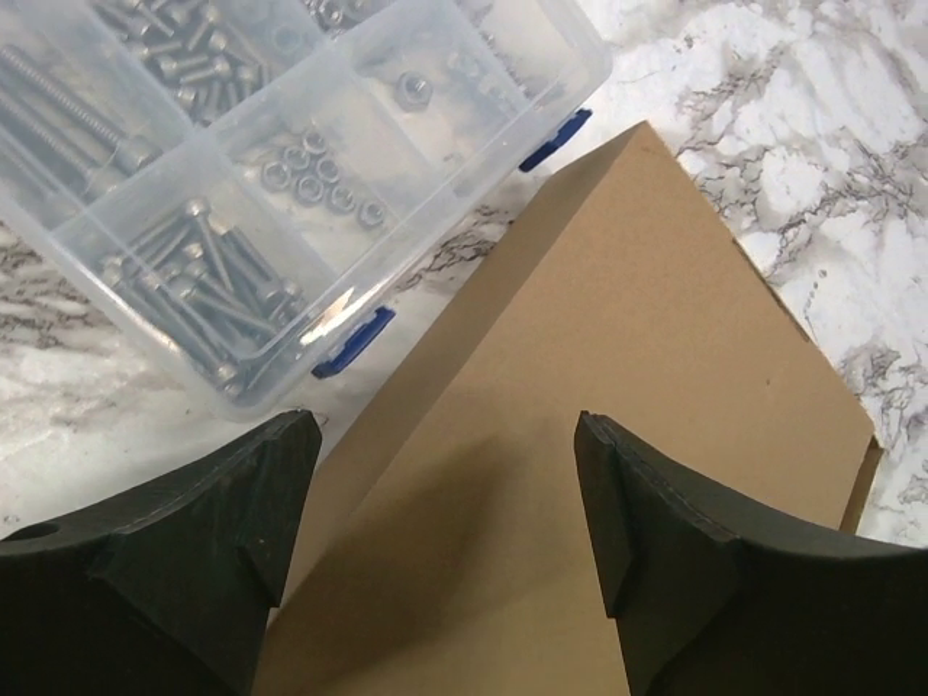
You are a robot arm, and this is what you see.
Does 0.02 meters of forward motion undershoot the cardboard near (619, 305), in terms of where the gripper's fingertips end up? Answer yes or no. yes
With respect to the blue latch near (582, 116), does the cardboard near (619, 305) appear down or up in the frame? down
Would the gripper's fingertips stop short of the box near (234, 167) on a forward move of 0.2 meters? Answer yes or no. no
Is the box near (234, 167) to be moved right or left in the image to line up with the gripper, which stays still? right
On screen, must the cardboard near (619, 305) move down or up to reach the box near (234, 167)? up
